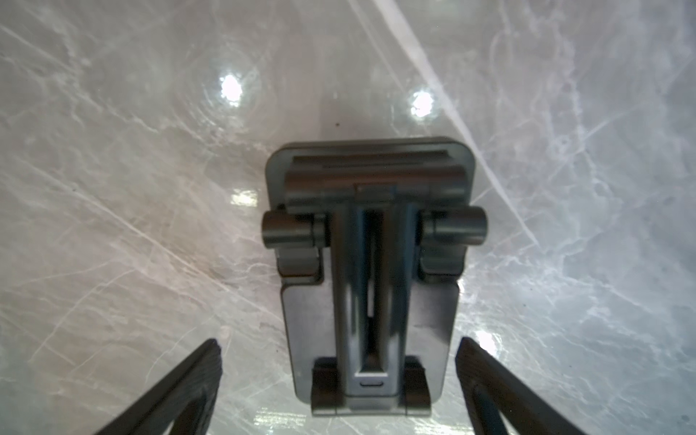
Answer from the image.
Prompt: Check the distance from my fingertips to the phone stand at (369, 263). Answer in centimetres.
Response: 4.0 cm

